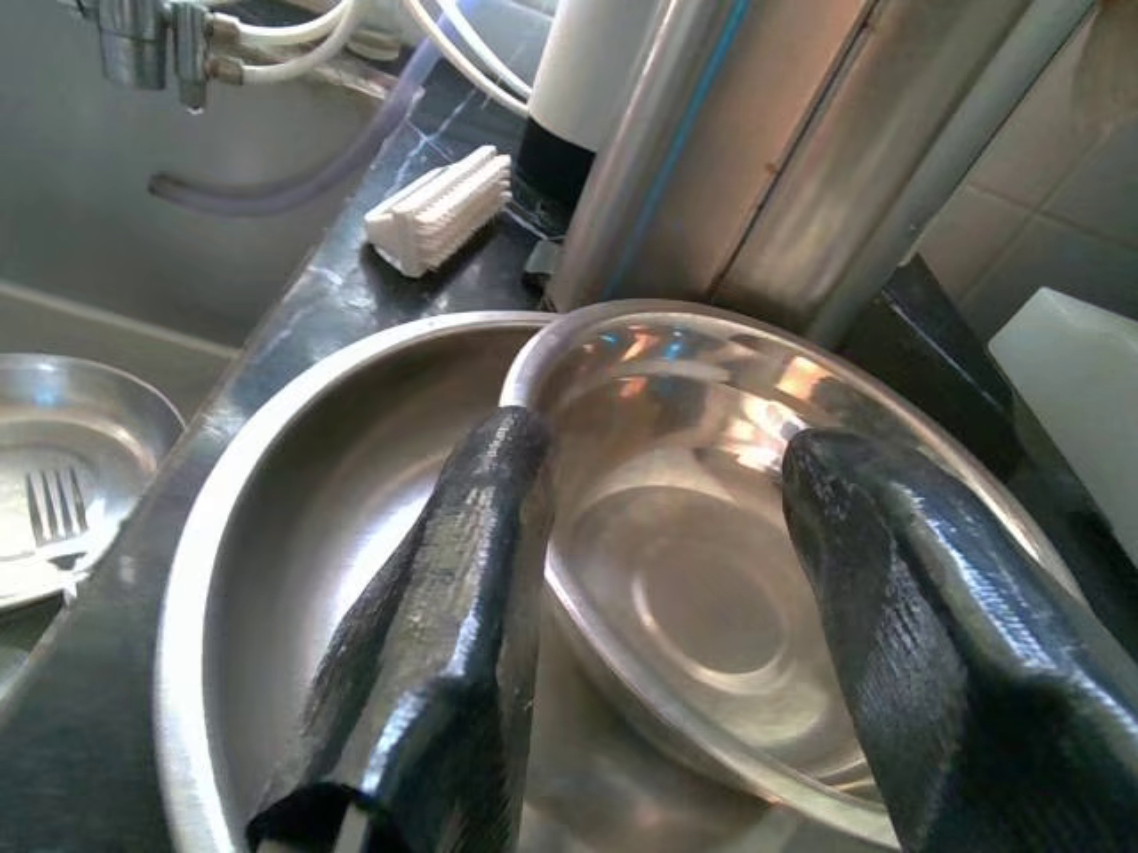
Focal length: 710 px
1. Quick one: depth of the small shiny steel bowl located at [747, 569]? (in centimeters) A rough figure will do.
20 cm
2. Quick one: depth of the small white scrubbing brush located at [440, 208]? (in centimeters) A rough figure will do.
26 cm
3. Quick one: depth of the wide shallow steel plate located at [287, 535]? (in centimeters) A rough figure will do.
15 cm
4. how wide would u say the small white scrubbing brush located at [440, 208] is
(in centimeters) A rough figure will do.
3 cm
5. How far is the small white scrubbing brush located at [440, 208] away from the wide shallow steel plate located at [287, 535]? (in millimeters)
151 mm
